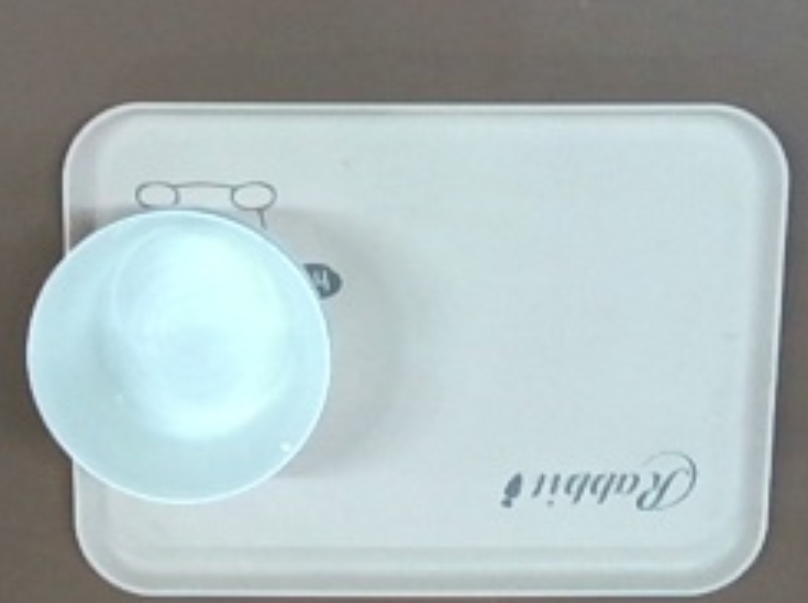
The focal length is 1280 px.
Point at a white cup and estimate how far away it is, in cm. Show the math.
Pixel: (179, 354)
Opposite edges: (28, 355), (328, 355)
Size in pixels = 328 - 28 = 300 px
Physical size ≈ 11.8 cm
Distance = focal length * physical size / size in pixels = 1280 * 11.8 / 300 = 50.3 cm
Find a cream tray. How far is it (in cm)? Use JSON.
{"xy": [572, 291], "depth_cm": 55.4}
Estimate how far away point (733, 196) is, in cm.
54.6
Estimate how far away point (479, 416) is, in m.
0.564
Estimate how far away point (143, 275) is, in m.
0.536
